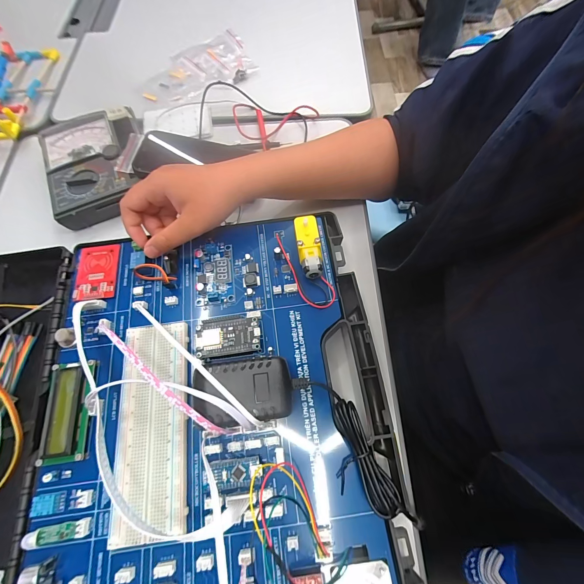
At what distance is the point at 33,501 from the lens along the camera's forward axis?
22.3 cm

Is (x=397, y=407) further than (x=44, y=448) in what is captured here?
Yes

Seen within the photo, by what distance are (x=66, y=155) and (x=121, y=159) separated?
0.073 meters

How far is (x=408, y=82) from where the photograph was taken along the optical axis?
1.299 meters

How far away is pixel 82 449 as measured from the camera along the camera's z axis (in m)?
0.238

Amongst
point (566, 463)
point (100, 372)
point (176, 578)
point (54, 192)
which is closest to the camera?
point (566, 463)

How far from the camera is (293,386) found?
246 millimetres

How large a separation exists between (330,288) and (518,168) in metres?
0.167

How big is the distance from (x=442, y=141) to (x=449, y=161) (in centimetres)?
1.8

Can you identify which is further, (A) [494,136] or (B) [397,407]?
(B) [397,407]

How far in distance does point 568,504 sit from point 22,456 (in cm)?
39.0

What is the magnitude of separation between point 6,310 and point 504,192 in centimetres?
45.1

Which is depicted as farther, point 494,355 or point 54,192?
point 54,192

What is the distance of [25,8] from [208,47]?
50.0 centimetres

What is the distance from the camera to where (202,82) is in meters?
0.453

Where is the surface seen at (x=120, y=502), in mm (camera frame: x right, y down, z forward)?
(-116, 143, 198)

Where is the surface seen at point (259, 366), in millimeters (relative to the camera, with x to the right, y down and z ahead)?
(-26, 60, 234)

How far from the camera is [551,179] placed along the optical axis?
163 mm

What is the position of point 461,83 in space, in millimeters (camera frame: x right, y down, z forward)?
(133, -164, 230)

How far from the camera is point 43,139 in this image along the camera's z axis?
0.379m

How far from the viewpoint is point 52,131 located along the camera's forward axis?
38.7 cm

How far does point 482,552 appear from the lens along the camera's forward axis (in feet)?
0.700

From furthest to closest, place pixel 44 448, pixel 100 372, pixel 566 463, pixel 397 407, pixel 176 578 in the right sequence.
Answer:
pixel 397 407
pixel 100 372
pixel 44 448
pixel 176 578
pixel 566 463
